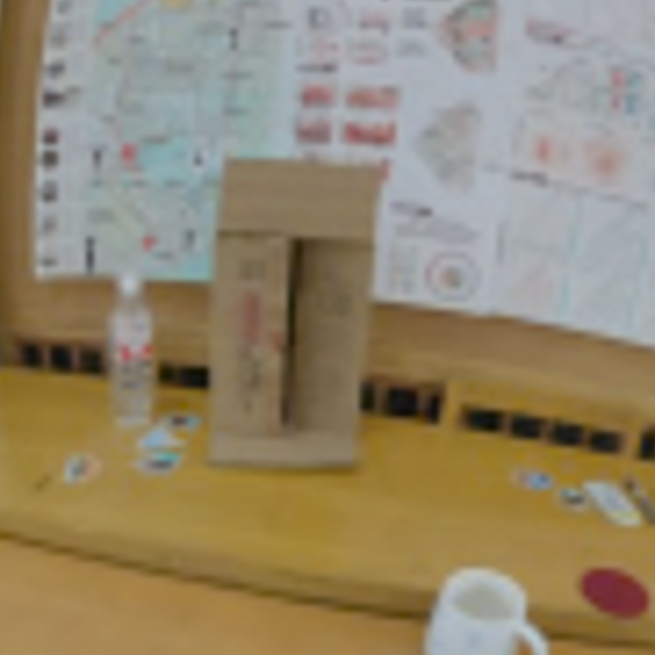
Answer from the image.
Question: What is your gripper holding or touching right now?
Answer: I can't see my gripper in this view, so I can't tell whether it is holding or touching anything.

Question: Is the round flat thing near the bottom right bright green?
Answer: No, it's dark red.

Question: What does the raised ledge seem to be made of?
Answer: Wood

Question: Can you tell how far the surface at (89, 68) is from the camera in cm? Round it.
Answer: It's roughly 103 cm from the lens.

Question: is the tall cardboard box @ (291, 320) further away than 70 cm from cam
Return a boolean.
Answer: true

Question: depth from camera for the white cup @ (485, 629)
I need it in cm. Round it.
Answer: The white cup @ (485, 629) sits about 50 cm away.

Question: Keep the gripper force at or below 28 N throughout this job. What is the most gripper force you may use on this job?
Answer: 28 N

